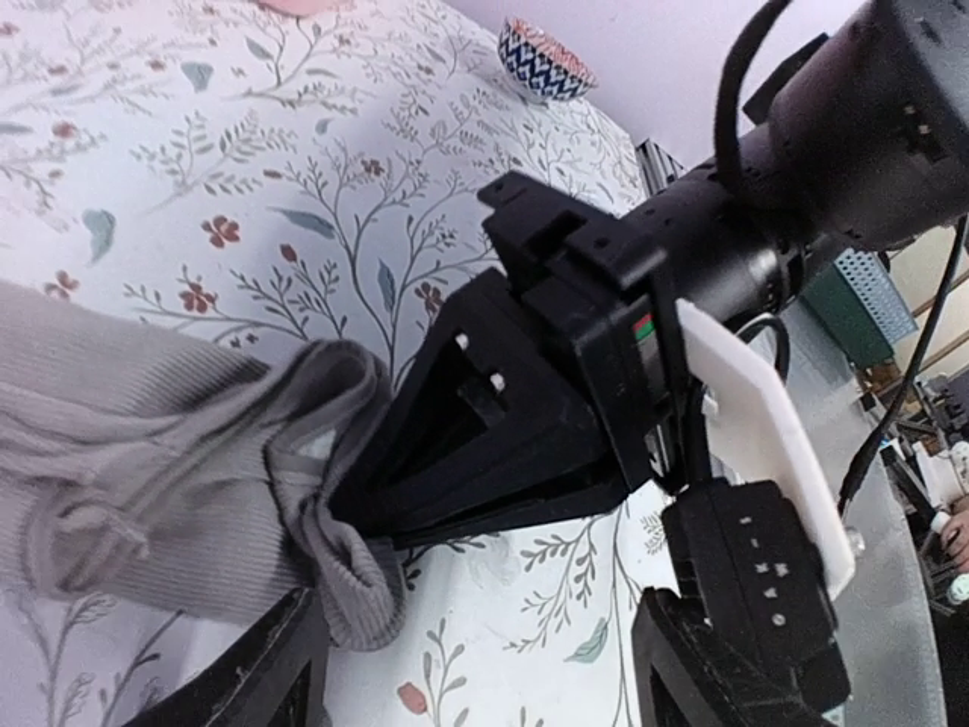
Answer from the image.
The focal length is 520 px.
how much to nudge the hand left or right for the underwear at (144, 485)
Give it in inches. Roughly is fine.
4 inches left
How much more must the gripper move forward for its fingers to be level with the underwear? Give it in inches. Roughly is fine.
1 inch
